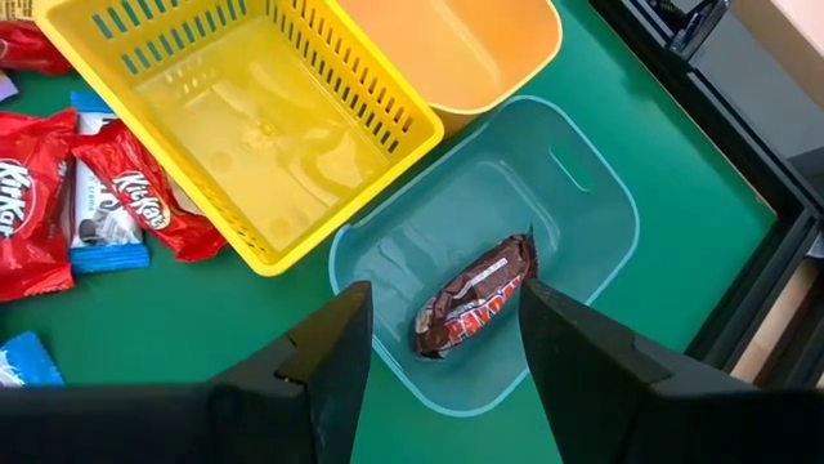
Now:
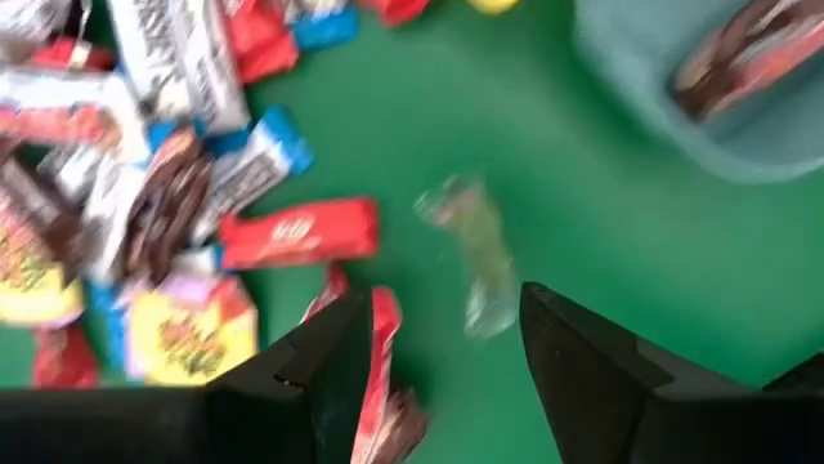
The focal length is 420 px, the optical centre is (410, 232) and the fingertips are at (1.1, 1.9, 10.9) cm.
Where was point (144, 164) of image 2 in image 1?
out of view
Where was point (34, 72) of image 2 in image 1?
out of view
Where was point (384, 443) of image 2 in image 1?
out of view
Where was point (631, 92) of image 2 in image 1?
[377, 347]
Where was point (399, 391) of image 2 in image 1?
out of view
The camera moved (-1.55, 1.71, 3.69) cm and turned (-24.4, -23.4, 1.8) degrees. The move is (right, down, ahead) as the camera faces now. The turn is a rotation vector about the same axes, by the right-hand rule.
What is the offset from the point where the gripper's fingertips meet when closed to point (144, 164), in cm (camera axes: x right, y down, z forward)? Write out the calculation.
Match in image 1: out of view, so can't triangulate
Estimated depth ≈ 21.1 cm
Right of the camera = (x − centre x) × depth / focal length = (144 − 410) × 21.1 / 420 = -13.4 cm
Down from the camera = (y − centre y) × depth / focal length = (164 − 232) × 21.1 / 420 = -3.4 cm
From the fingertips = (right, down, depth) − fingertips = (-13.4, -3.4, 21.1) − (1.1, 1.9, 10.9) = (-14.5, -5.3, 10.2) cm
Between the fingers? no
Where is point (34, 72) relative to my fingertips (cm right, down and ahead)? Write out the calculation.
Match in image 1: out of view, so can't triangulate
Estimated depth ≈ 20.1 cm
Right of the camera ≈ -18.2 cm
Down from the camera ≈ -7.7 cm
From the fingertips = (right, down, depth) − fingertips = (-18.2, -7.7, 20.1) − (1.1, 1.9, 10.9) = (-19.3, -9.6, 9.2) cm
Between the fingers? no
